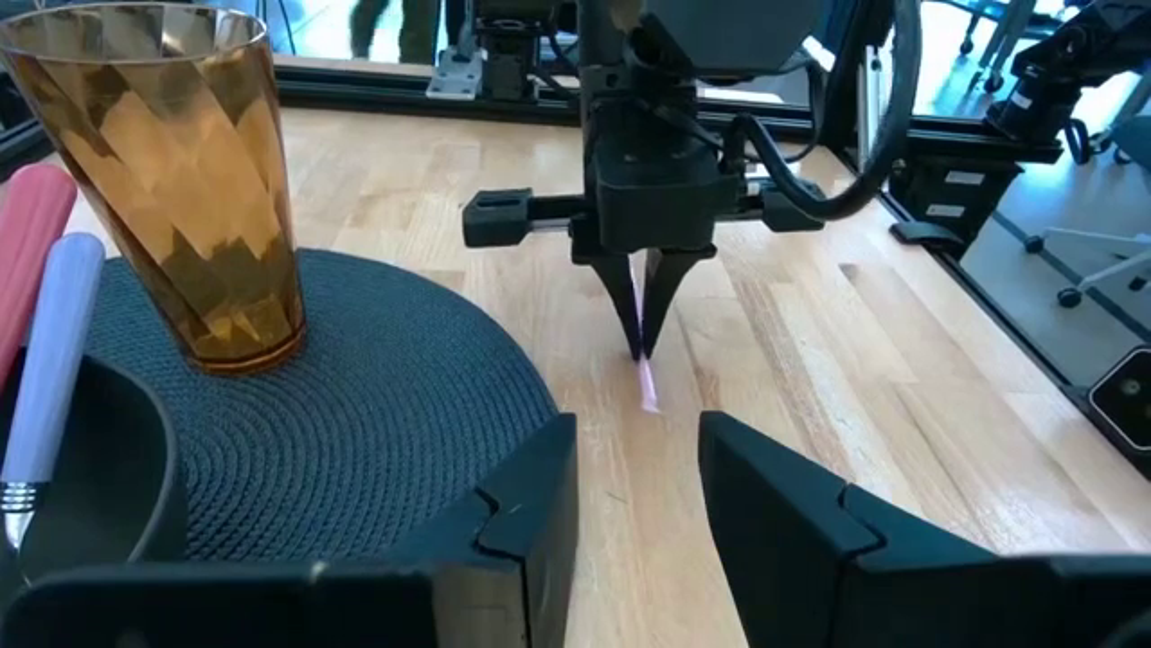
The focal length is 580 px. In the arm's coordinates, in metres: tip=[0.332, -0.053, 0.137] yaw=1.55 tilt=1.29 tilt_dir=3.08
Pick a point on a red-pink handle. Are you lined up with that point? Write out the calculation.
Red-pink handle: pixel (42, 188)
Going straight down, the gripper lands: below the image
Error right in the image ~ -0.199 m
Error up in the image ~ 0.118 m
Image right, in the arm's axes = (cos(yaw), sin(yaw)) = (cos(1.55), sin(1.55)) = (0.021, 1.000)
Image up, in the arm's axes = (-sin(yaw), cos(yaw)) = (-1.000, 0.021)
Move = error right * image right + error up * image up = -0.199 * (0.021, 1.000) + 0.118 * (-1.000, 0.021) = (-0.122, -0.197) m
Target = tip + move = (0.332, -0.053) + (-0.122, -0.197) = (0.210, -0.250) m
Length of the move = sqrt((-0.122)**2 + (-0.197)**2) = 0.232 m
Lined up (within 0.02 m)? 0.232 >= 0.02, so no
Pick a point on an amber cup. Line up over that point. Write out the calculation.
Amber cup: pixel (141, 74)
Going straight down, the gripper lands: below the image
Error right in the image ~ -0.168 m
Error up in the image ~ 0.141 m
Image right, in the arm's axes = (cos(yaw), sin(yaw)) = (cos(1.55), sin(1.55)) = (0.021, 1.000)
Image up, in the arm's axes = (-sin(yaw), cos(yaw)) = (-1.000, 0.021)
Move = error right * image right + error up * image up = -0.168 * (0.021, 1.000) + 0.141 * (-1.000, 0.021) = (-0.145, -0.165) m
Target = tip + move = (0.332, -0.053) + (-0.145, -0.165) = (0.187, -0.218) m
Length of the move = sqrt((-0.145)**2 + (-0.165)**2) = 0.220 m
Lined up to begin with (within 0.02 m)? 0.220 >= 0.02, so no
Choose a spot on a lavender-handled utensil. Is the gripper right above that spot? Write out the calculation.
Lavender-handled utensil: pixel (65, 299)
Going straight down, the gripper lands: below the image
Error right in the image ~ -0.180 m
Error up in the image ~ 0.086 m
Image right, in the arm's axes = (cos(yaw), sin(yaw)) = (cos(1.55), sin(1.55)) = (0.021, 1.000)
Image up, in the arm's axes = (-sin(yaw), cos(yaw)) = (-1.000, 0.021)
Move = error right * image right + error up * image up = -0.180 * (0.021, 1.000) + 0.086 * (-1.000, 0.021) = (-0.090, -0.178) m
Target = tip + move = (0.332, -0.053) + (-0.090, -0.178) = (0.242, -0.231) m
Length of the move = sqrt((-0.090)**2 + (-0.178)**2) = 0.199 m
Lined up (within 0.02 m)? 0.199 >= 0.02, so no
